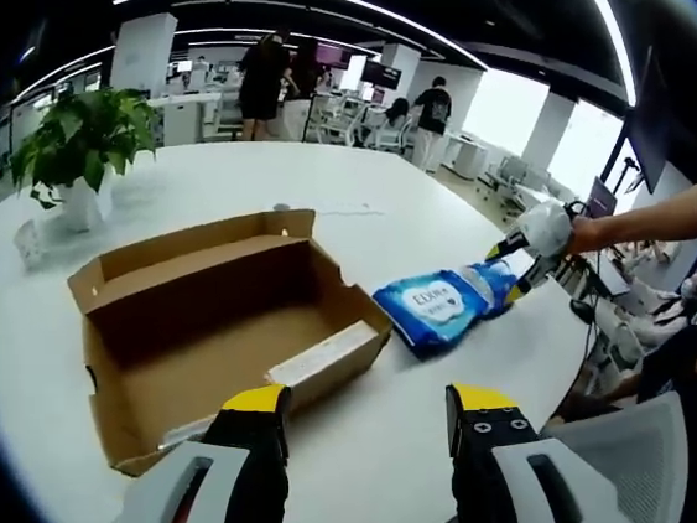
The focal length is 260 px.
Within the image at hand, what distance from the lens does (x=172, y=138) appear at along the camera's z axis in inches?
86.95

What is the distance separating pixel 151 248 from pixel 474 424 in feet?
1.387

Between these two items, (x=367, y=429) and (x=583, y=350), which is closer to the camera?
(x=367, y=429)

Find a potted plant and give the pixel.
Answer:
(78, 151)

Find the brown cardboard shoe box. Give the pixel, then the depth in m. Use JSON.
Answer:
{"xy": [213, 331], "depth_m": 0.282}

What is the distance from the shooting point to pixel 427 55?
4.974 m

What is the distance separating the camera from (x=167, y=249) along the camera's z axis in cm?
32.9

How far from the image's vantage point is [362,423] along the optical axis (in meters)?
0.240

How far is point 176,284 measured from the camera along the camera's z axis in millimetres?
227

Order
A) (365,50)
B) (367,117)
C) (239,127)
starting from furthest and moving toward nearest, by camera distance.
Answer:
(365,50) → (367,117) → (239,127)

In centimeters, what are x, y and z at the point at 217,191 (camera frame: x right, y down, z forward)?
(-31.6, -16.8, 55.6)

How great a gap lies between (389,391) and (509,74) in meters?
6.189

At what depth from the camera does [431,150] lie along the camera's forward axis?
3.608m

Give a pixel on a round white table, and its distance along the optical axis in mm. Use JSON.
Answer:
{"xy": [374, 474], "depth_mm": 194}

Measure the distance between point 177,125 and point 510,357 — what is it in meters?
3.291

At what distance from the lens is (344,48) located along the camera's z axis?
8.527ft

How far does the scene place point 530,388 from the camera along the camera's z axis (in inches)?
11.81

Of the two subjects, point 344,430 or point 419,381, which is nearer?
point 344,430

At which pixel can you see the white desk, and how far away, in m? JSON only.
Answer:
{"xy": [374, 435], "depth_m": 0.230}

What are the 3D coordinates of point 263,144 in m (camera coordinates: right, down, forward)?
(-0.342, -0.459, 0.921)

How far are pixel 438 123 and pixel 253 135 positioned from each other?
2.481 meters
